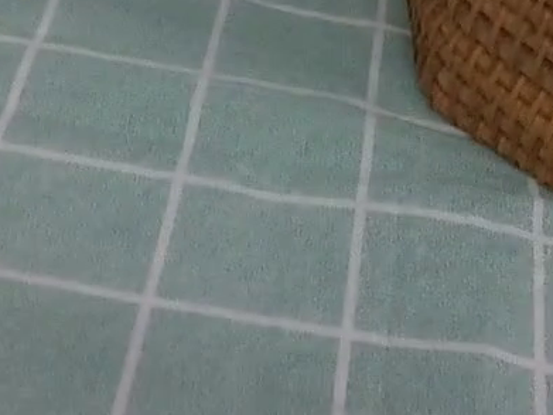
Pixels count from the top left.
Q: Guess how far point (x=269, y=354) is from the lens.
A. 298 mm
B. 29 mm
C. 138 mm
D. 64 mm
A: A
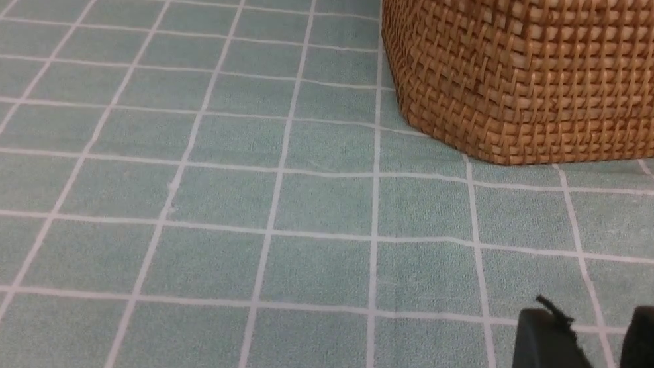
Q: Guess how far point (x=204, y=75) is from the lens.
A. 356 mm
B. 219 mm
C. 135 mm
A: A
